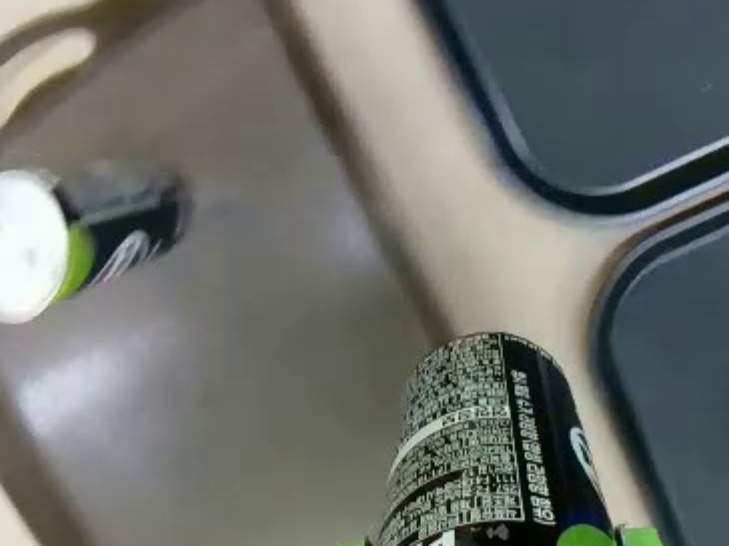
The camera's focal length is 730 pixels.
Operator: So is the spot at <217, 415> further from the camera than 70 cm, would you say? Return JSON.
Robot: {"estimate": false}
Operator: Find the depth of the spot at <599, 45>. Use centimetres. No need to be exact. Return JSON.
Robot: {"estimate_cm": 31}
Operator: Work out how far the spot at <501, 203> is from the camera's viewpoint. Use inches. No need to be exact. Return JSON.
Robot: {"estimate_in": 13}
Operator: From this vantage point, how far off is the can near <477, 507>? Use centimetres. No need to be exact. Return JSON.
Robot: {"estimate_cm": 13}
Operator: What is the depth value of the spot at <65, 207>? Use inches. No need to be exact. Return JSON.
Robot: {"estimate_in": 10}
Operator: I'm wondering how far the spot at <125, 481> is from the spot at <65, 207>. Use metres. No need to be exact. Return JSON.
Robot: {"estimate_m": 0.21}
